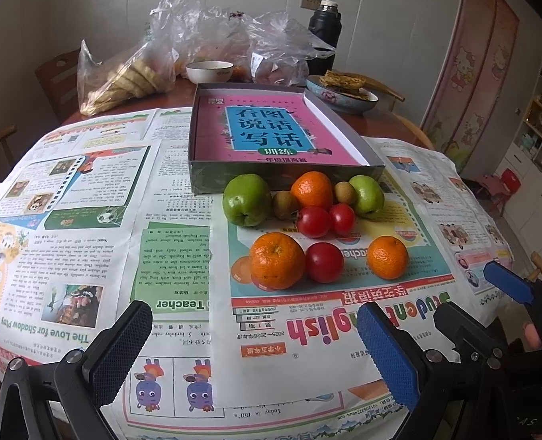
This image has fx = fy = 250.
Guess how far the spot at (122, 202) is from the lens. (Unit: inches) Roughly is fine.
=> 9
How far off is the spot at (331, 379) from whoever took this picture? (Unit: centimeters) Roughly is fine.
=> 14
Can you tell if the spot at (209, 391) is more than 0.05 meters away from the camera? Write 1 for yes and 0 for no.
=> 1
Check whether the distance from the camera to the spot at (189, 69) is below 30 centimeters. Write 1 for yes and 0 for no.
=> 0
